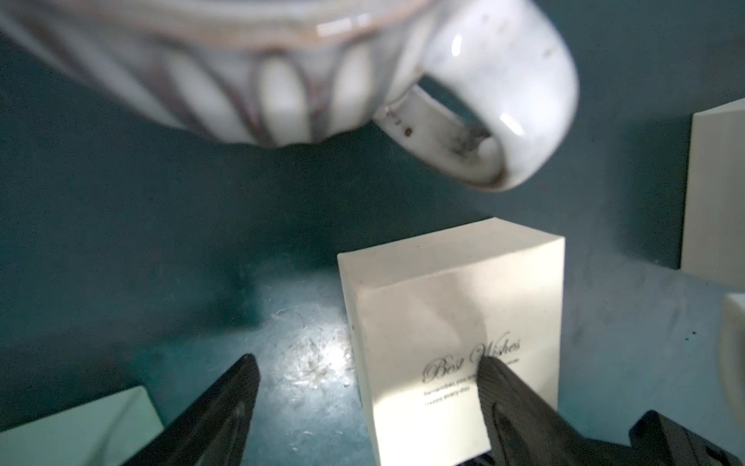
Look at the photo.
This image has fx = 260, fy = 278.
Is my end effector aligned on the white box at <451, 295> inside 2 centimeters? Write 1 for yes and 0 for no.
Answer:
0
